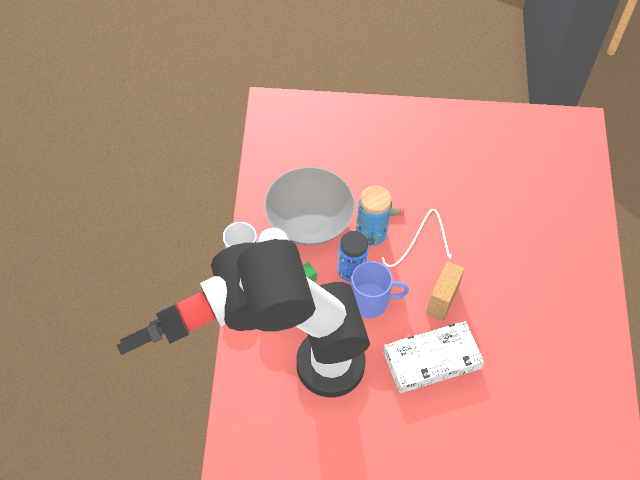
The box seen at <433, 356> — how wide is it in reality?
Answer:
~0.10 metres
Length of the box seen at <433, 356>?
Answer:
~0.18 metres
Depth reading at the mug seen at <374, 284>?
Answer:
~1.98 metres
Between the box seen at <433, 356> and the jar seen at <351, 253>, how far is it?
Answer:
~0.26 metres
